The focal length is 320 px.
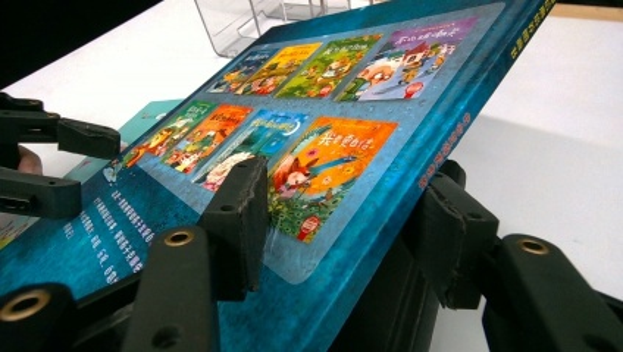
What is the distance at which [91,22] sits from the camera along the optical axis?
0.991 meters

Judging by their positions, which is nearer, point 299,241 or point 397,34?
point 299,241

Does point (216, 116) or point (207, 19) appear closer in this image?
point (216, 116)

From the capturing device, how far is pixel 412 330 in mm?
132

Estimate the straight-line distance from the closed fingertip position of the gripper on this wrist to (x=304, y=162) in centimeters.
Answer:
1.8

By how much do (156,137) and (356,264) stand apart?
20.3 centimetres

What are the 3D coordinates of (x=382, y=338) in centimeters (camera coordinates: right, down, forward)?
(3.0, 6.7, 13.1)

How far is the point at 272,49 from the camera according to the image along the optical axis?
252 millimetres

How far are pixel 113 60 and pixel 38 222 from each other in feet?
0.950

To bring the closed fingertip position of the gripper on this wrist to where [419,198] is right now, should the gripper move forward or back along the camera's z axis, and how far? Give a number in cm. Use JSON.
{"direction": "back", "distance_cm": 2.4}

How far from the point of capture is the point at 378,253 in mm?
78

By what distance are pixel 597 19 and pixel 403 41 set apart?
11.69 inches

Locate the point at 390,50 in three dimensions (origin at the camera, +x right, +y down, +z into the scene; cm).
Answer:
(4.1, -6.5, 16.5)

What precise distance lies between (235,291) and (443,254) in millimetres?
51

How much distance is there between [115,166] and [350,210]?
0.200 metres

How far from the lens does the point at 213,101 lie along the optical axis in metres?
0.227

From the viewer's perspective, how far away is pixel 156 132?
23.5cm

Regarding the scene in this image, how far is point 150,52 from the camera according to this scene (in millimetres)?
422

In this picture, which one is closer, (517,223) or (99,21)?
(517,223)

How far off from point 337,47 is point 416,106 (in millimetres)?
110

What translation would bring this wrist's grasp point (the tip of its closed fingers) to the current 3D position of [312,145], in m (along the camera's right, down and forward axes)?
(-0.008, -0.019, 0.015)

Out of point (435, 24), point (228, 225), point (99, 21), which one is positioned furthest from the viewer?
point (99, 21)

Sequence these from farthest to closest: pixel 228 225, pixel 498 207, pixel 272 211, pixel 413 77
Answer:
pixel 498 207, pixel 413 77, pixel 272 211, pixel 228 225

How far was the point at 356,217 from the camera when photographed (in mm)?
84

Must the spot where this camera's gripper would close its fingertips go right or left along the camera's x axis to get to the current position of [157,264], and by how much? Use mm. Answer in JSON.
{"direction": "left", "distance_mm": 39}

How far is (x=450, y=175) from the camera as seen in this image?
0.178 meters

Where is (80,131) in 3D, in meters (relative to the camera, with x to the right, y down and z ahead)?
(-0.151, -0.029, 0.207)
